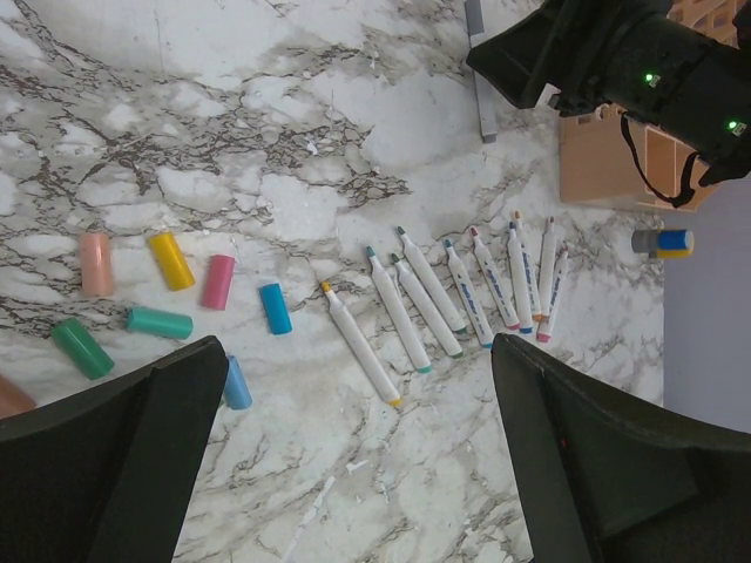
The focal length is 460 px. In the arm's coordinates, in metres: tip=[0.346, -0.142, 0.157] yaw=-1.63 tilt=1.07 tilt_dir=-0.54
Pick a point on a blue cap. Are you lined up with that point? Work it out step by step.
Blue cap: at (279, 325)
Going straight down, the gripper lands at: (202, 324)
Error right in the picture ≈ 0.044 m
Error up in the picture ≈ -0.002 m
Picture right, in the arm's axes = (cos(yaw), sin(yaw)) = (cos(-1.63), sin(-1.63)) = (-0.059, -0.998)
Picture up, in the arm's axes = (-sin(yaw), cos(yaw)) = (0.998, -0.059)
Move = error right · picture right + error up · picture up = 0.044 · (-0.059, -0.998) + (-0.002) · (0.998, -0.059) = (-0.005, -0.044) m
Goal = tip + move = (0.346, -0.142) + (-0.005, -0.044) = (0.341, -0.186) m
Length of the move = √((-0.005)² + (-0.044)²) = 0.044 m
Lined up (within 0.02 m)? 0.044 ≥ 0.02, so no
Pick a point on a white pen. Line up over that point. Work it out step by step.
White pen: at (343, 317)
Going straight down, the gripper lands at: (202, 324)
Error right in the picture ≈ 0.091 m
Error up in the picture ≈ 0.001 m
Picture right, in the arm's axes = (cos(yaw), sin(yaw)) = (cos(-1.63), sin(-1.63)) = (-0.059, -0.998)
Picture up, in the arm's axes = (-sin(yaw), cos(yaw)) = (0.998, -0.059)
Move = error right · picture right + error up · picture up = 0.091 · (-0.059, -0.998) + 0.001 · (0.998, -0.059) = (-0.004, -0.091) m
Goal = tip + move = (0.346, -0.142) + (-0.004, -0.091) = (0.342, -0.233) m
Length of the move = √((-0.004)² + (-0.091)²) = 0.091 m
Lined up before the move (within 0.02 m)? 0.091 ≥ 0.02, so no
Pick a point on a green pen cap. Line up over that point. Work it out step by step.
Green pen cap: at (72, 337)
Going straight down, the gripper lands at: (202, 324)
Error right in the picture ≈ -0.063 m
Error up in the picture ≈ -0.003 m
Picture right, in the arm's axes = (cos(yaw), sin(yaw)) = (cos(-1.63), sin(-1.63)) = (-0.059, -0.998)
Picture up, in the arm's axes = (-sin(yaw), cos(yaw)) = (0.998, -0.059)
Move = error right · picture right + error up · picture up = -0.063 · (-0.059, -0.998) + (-0.003) · (0.998, -0.059) = (0.001, 0.063) m
Goal = tip + move = (0.346, -0.142) + (0.001, 0.063) = (0.347, -0.079) m
Length of the move = √(0.001² + 0.063²) = 0.063 m
Lined up before the move (within 0.02 m)? 0.063 ≥ 0.02, so no
